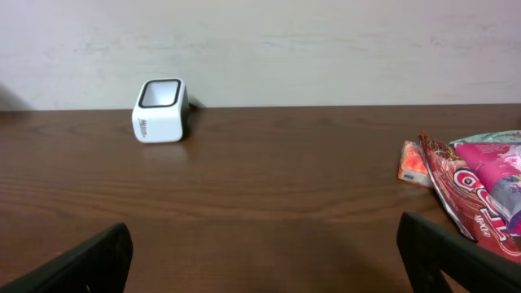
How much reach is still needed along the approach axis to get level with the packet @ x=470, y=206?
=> Roughly 0.166 meters.
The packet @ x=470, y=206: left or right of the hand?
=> Right.
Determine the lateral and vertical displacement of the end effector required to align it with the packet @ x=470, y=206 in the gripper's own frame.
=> 0.236 meters right / 0.111 meters down.
